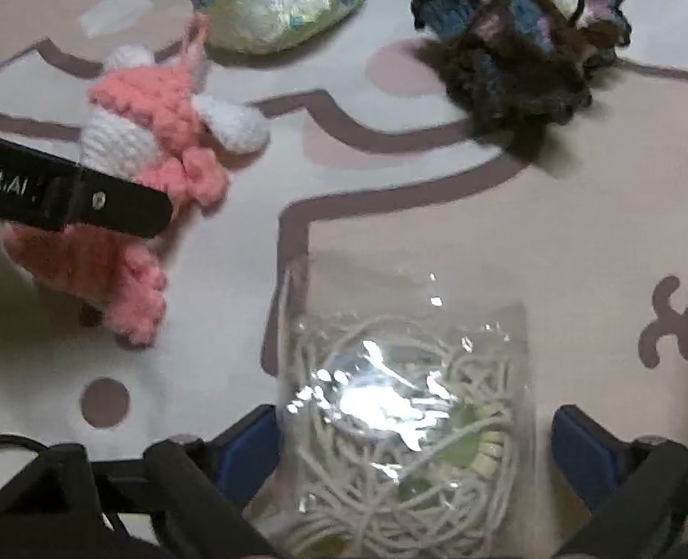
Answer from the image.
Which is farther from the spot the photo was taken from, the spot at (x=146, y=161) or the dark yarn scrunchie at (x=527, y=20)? the spot at (x=146, y=161)
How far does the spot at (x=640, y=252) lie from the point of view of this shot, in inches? approximately 7.0 inches
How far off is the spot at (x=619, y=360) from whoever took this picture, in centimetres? approximately 16.5 centimetres
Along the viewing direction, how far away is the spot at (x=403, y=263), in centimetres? approximately 19.3 centimetres
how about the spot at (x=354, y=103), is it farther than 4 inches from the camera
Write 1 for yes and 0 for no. 1
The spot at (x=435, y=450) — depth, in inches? approximately 5.0 inches
